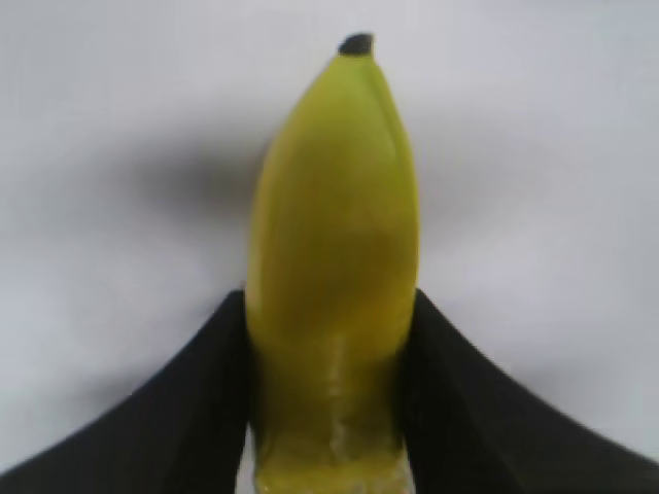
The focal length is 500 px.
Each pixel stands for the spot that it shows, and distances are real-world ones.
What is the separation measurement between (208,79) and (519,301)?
0.097 meters

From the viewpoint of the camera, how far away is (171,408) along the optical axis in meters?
0.074

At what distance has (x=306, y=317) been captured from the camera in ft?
0.307

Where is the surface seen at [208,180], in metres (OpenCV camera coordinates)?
(-0.030, -0.012, 0.122)

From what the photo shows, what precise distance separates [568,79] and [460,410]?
83 mm

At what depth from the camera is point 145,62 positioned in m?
0.113

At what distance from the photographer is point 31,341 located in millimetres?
136

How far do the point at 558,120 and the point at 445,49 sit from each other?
32 millimetres

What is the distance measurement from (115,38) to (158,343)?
0.252 ft

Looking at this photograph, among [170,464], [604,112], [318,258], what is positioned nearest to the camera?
[170,464]

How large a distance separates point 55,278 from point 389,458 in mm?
93

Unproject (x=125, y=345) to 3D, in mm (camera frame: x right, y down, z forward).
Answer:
(-56, 32, 137)

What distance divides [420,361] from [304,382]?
2.2cm

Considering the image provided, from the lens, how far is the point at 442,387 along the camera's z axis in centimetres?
8.1

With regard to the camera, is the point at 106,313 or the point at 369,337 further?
the point at 106,313

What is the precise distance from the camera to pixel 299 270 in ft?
0.305

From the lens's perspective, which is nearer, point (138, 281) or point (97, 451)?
point (97, 451)

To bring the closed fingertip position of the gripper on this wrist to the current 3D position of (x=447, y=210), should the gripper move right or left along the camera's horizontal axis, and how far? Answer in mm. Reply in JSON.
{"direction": "right", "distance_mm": 30}

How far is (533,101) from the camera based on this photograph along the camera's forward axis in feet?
0.391

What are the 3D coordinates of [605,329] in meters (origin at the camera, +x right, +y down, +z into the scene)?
(0.075, 0.028, 0.140)

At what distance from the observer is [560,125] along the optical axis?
121mm

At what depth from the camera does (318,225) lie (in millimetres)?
92

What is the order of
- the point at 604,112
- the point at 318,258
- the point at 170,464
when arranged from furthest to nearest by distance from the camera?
the point at 604,112
the point at 318,258
the point at 170,464

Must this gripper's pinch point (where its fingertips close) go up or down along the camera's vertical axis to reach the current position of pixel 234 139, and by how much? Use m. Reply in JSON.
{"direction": "up", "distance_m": 0.046}

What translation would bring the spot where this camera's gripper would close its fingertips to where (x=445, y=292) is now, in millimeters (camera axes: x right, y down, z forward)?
(32, -8, 14)

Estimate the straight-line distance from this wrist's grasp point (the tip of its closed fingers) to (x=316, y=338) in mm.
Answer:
28

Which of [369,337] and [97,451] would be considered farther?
[369,337]
